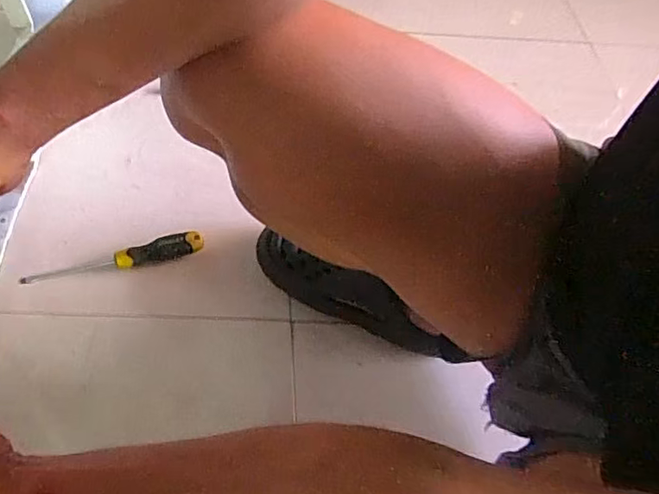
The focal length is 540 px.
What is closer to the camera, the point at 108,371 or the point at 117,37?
the point at 117,37

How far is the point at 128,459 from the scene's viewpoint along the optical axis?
0.277m

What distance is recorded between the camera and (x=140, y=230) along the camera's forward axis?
715mm

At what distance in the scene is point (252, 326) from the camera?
66.4cm

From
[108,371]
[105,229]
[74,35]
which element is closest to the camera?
[74,35]

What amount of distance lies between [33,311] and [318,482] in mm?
484

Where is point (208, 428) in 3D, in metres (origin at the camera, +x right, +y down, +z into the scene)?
(-0.137, 0.203, 0.586)

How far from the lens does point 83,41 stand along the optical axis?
26.2 cm

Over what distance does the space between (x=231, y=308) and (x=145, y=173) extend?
0.246 metres

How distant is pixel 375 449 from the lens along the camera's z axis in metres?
0.312

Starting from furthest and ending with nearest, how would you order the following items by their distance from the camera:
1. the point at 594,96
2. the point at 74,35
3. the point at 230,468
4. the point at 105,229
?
the point at 594,96, the point at 105,229, the point at 230,468, the point at 74,35

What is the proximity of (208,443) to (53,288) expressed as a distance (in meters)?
0.439

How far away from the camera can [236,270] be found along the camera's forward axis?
0.708m

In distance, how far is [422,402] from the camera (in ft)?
2.144

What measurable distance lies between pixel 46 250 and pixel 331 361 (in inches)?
15.50

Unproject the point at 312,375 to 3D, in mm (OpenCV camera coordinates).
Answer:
(-25, 155, 653)

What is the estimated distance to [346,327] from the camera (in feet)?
2.261

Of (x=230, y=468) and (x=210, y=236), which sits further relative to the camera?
(x=210, y=236)

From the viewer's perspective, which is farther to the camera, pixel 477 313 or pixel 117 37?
pixel 477 313

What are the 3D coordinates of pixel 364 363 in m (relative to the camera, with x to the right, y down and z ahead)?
(0.038, 0.142, 0.672)

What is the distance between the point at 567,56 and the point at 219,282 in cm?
78.6

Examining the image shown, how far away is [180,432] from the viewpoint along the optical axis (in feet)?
1.898

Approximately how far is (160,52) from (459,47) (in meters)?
0.922
